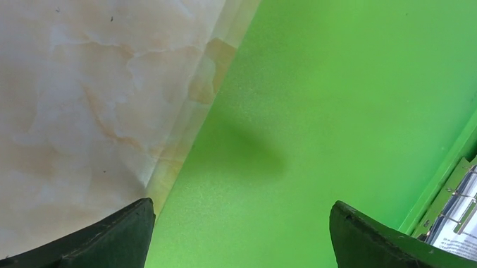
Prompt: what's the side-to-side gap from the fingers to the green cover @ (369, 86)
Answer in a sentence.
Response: In the left-right direction, the green cover @ (369, 86) is displaced from the claw by 8.3 cm to the right.

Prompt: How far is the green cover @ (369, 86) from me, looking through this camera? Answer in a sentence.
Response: The distance from the camera to the green cover @ (369, 86) is 19.3 cm.

